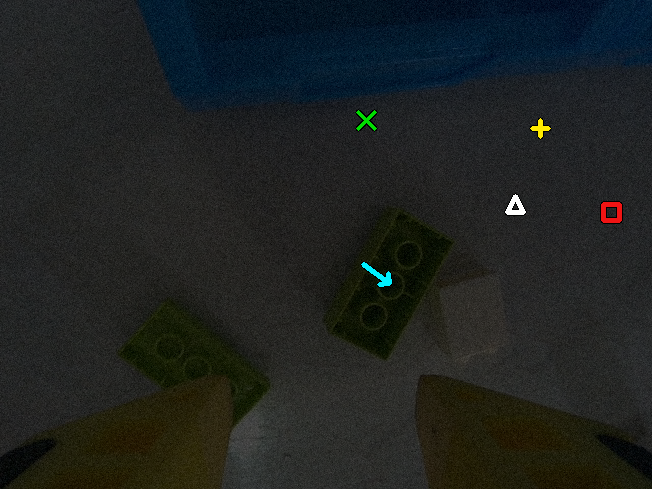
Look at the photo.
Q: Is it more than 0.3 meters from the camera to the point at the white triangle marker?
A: No.
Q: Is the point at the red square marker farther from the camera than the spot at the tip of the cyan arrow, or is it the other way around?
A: point at the red square marker
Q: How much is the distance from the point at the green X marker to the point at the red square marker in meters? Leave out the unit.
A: 0.15
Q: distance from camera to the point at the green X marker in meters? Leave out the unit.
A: 0.19
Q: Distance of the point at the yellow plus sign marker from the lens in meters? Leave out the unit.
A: 0.20
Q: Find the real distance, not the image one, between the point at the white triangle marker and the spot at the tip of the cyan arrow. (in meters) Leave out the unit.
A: 0.08
